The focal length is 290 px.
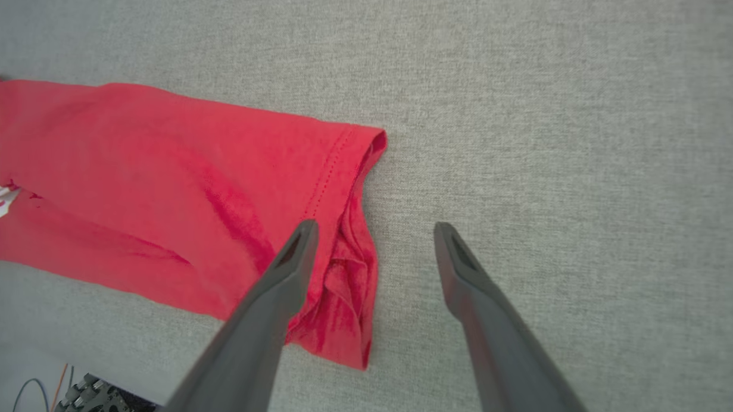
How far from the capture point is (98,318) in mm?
215

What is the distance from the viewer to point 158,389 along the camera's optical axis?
0.660 ft

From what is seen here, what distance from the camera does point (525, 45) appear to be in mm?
138

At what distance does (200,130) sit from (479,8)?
0.163 m

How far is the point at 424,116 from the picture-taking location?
14.7 cm

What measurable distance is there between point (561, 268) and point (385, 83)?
0.401 ft

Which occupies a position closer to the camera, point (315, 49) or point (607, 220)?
point (607, 220)

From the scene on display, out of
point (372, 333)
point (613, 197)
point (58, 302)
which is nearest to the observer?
point (613, 197)

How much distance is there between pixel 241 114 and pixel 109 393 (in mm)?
590

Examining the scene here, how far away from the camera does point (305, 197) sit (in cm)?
14.2

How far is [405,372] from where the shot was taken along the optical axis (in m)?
0.148

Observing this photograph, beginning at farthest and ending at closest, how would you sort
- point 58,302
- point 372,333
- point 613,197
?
1. point 58,302
2. point 372,333
3. point 613,197

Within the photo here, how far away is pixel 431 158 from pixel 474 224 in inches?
1.48

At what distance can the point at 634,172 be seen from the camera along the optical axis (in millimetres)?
122

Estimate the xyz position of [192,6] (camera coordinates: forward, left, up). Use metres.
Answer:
(0.198, 0.124, 0.142)

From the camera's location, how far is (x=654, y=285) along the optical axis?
0.118 m

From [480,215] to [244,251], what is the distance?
0.121 meters

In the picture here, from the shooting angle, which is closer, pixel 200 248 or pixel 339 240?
pixel 339 240

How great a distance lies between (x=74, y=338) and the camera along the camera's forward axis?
22.7 cm

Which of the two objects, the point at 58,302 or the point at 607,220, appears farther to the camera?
the point at 58,302

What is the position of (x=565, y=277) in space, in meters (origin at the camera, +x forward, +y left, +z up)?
(0.128, -0.088, -0.032)

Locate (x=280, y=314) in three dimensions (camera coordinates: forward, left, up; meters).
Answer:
(0.075, 0.022, -0.028)

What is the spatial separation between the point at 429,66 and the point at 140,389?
0.294 metres
